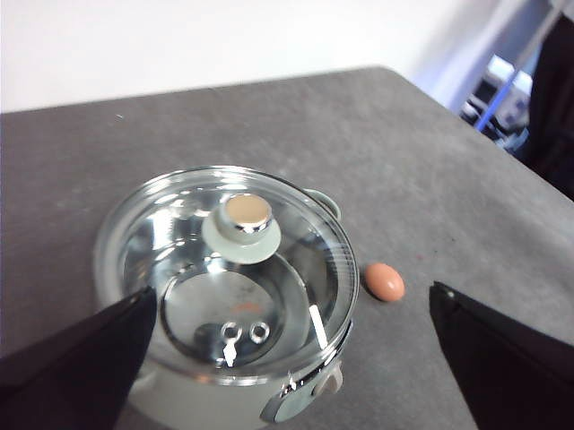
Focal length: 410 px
**Question:** If the egg @ [386, 284] and the lid were each packed in a box cut exactly to size, which box would the egg @ [386, 284] go into, the bigger box or the smaller box?
A. the bigger box
B. the smaller box
**Answer:** B

**Question:** Someone faces the lens and wants the lid. Starting from the egg @ [386, 284], which way should they reach, their right or left?
A. right
B. left
**Answer:** A

**Question:** Looking from the camera, where would a wedge on the egg @ [386, 284] stop it from drifting sideways into the lid, right or left?
A. left
B. right
**Answer:** A

**Question:** Using a camera frame where z increases straight out from the lens, is the z value of the lid smaller than that of the egg @ [386, 284]?
A. no
B. yes
**Answer:** B

**Question:** Holding which one near the lens would still let the robot see more of the scene, the lid or the egg @ [386, 284]?
A. the lid
B. the egg
**Answer:** B

